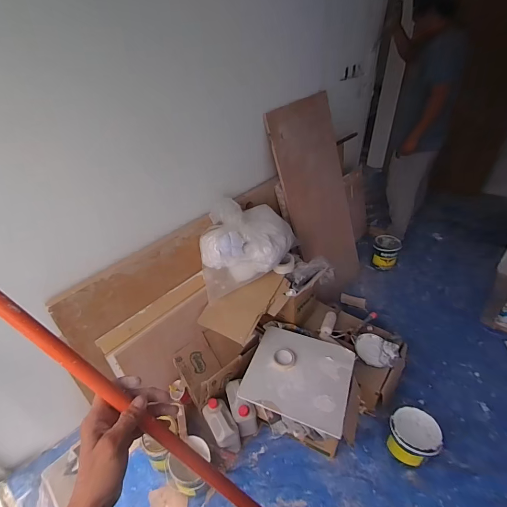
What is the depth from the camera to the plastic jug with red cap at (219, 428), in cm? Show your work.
Edge pixels: (209, 398), (236, 452)
Physical span across the line of sight: about 26.6 cm
Apparent span = sqrt((236 - 209)^2 + (452 - 398)^2) = 60 px
Focal length: about 310 px
Distance from the camera = focal length * physical span / apparent span = 310 * 26.6 / 60 = 137.4 cm
